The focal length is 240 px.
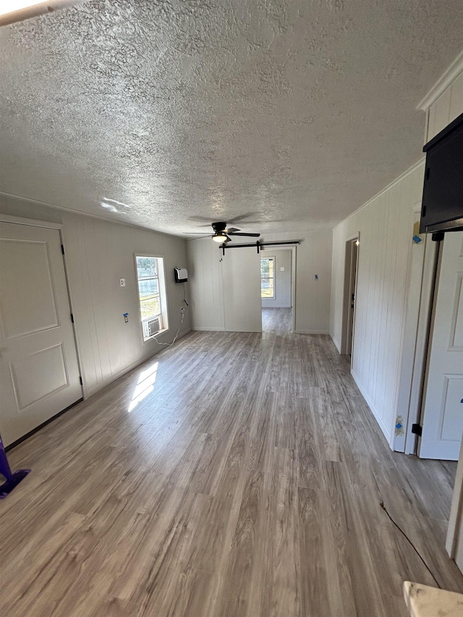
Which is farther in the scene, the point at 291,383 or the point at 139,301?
the point at 139,301

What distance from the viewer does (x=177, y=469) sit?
79.9 inches

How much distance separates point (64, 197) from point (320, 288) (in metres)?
4.93

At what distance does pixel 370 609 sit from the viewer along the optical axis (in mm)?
1166

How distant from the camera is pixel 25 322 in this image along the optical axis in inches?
98.0

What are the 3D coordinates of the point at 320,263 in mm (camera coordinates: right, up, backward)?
(2044, 1026, -5469)

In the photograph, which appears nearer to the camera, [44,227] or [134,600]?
[134,600]

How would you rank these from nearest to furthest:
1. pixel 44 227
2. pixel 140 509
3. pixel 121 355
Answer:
pixel 140 509 → pixel 44 227 → pixel 121 355

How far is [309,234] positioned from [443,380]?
13.7 ft

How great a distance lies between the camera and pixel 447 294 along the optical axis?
5.77 ft

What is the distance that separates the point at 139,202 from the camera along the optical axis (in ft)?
8.80

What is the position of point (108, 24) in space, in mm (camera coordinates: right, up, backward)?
(-374, 859, -724)

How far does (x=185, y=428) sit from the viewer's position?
2.55m

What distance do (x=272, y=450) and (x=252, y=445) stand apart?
195 millimetres

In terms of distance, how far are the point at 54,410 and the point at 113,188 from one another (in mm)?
2567

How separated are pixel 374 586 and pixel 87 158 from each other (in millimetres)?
3013

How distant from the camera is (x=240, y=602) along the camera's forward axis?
47.4 inches

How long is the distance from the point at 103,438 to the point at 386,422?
2809mm

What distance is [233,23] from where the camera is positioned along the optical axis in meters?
0.74

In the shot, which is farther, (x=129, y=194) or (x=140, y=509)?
(x=129, y=194)

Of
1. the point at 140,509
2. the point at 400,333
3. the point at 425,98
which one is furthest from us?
the point at 400,333

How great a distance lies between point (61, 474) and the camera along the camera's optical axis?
2018 millimetres

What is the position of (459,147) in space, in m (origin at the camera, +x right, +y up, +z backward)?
(0.81, 0.57, -0.85)
